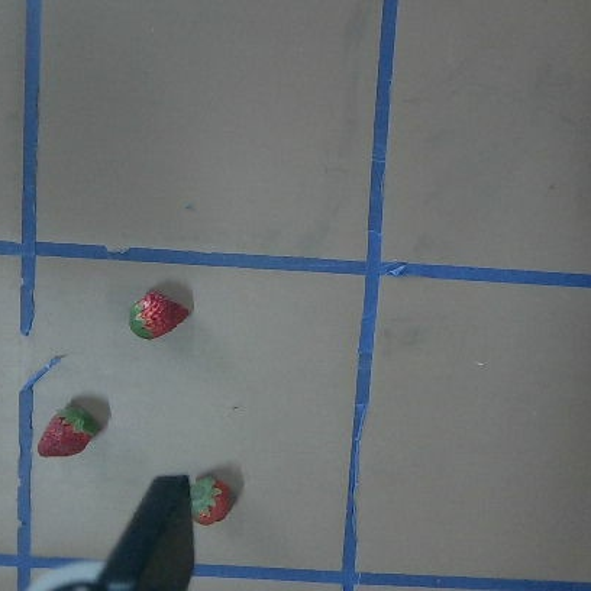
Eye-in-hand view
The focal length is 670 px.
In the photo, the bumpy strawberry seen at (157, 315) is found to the left of the gripper.
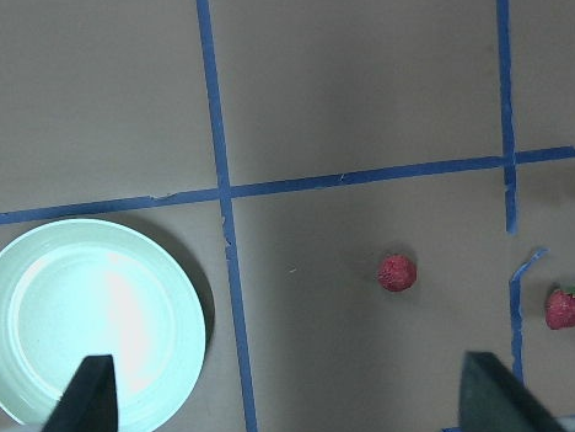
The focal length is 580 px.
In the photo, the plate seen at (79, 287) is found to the left of the gripper.
